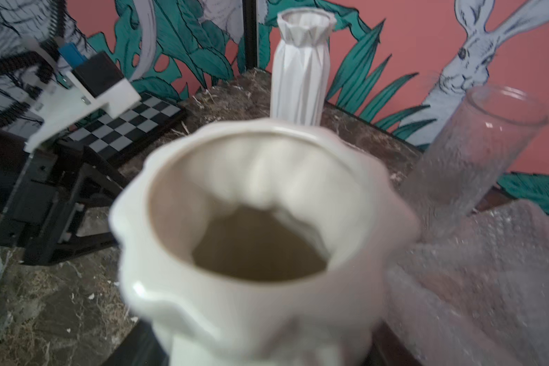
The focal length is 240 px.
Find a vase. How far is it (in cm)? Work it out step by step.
Location: (300, 70)
Edges: (273, 62), (329, 69)
Apparent size = sqrt((329 - 273)**2 + (69 - 62)**2) = 56 px
Real size ~ 7.2 cm
Distance from the camera = focal length * real size / apparent size = 240 * 7.2 / 56 = 30.9 cm
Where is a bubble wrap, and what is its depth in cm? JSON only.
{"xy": [491, 298], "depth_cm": 29.3}
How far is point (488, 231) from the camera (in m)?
0.354
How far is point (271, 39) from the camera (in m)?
0.662
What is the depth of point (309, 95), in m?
0.309
